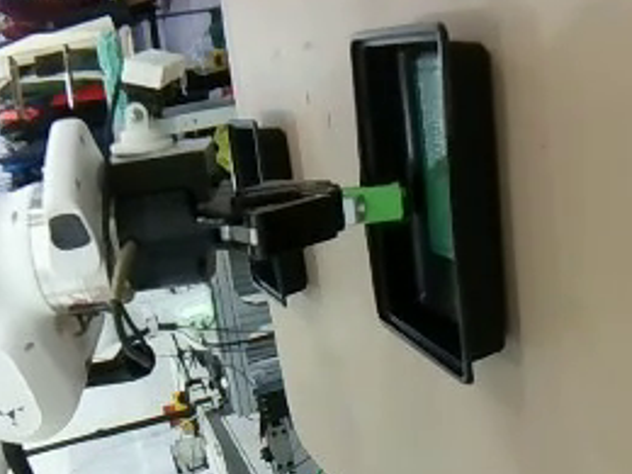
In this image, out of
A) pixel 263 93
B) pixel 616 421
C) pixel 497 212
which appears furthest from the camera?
pixel 263 93

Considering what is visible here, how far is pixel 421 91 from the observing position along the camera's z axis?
1.679 feet

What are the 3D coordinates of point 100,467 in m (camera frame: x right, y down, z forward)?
(-0.745, 0.761, 2.850)

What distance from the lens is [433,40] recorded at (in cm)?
45.2

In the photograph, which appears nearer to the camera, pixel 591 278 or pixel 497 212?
pixel 591 278

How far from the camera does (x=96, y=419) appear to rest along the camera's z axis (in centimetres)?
315.0

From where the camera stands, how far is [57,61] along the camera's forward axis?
4.049 meters

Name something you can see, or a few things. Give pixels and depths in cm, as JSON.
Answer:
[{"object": "gripped tray", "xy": [460, 207], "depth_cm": 45.2}]

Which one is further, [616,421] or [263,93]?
[263,93]

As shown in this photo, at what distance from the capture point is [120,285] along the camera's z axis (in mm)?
512

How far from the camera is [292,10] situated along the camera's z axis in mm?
754

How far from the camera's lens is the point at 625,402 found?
1.198 feet

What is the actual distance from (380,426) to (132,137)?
35.2 centimetres

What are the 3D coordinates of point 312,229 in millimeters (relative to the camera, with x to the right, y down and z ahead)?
(-2, -5, 528)

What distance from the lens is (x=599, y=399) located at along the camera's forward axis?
386 mm

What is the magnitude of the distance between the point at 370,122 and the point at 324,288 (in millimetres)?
297

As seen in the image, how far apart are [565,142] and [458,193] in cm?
8.2

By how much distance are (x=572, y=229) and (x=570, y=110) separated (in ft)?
0.180
